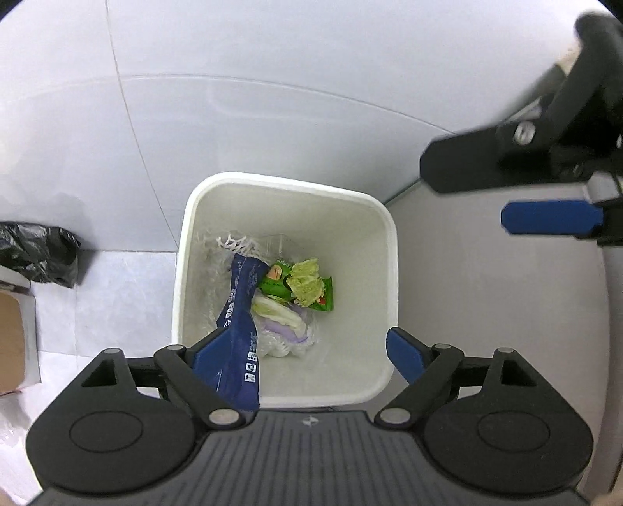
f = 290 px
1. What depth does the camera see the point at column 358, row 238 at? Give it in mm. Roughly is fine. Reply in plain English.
The camera depth at the point at column 358, row 238 is 312 mm.
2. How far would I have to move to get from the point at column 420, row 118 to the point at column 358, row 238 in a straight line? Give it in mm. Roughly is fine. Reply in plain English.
Going straight from the point at column 420, row 118 to the point at column 358, row 238 covers 144 mm.
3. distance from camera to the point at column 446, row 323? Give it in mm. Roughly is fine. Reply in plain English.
Measured from the camera, the point at column 446, row 323 is 294 mm away.
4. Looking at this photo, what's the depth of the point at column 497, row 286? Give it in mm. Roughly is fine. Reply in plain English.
In camera coordinates, the point at column 497, row 286 has a depth of 229 mm.
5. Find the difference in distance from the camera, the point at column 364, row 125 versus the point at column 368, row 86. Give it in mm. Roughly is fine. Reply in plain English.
The additional distance from the camera to the point at column 364, row 125, beyond the point at column 368, row 86, is 51 mm.
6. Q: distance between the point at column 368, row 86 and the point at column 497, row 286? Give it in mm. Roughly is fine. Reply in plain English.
distance from the point at column 368, row 86 to the point at column 497, row 286 is roughly 210 mm
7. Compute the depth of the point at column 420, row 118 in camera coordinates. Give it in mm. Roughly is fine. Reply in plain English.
Judging by eye, the point at column 420, row 118 is 224 mm from the camera.
